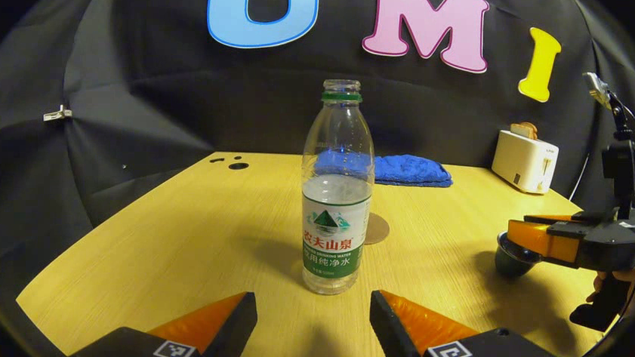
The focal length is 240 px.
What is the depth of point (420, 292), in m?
0.236
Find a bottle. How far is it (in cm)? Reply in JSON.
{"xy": [337, 154], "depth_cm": 17.4}
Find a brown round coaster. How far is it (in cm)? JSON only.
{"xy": [377, 229], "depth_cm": 35.9}
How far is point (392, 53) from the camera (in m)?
0.475
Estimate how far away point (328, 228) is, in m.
0.200
